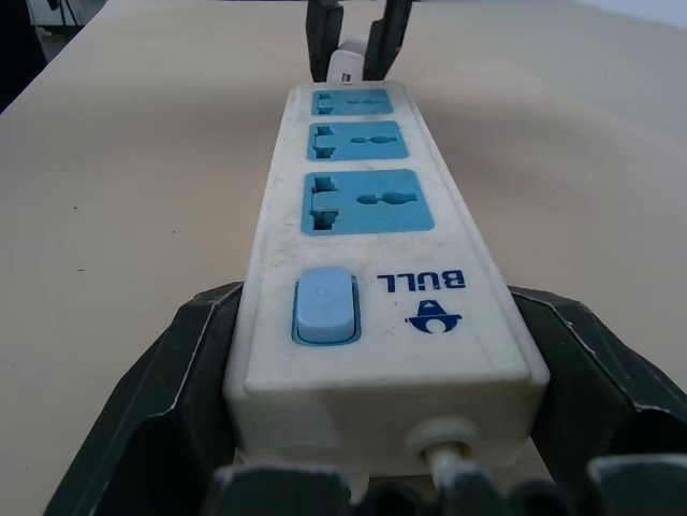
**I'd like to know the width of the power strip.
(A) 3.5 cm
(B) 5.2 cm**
B

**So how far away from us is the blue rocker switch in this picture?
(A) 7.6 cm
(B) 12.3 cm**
A

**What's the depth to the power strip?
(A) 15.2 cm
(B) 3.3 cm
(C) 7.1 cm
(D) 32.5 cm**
C

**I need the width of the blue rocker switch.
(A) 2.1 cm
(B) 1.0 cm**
B

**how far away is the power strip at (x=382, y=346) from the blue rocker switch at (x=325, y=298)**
1.3 cm

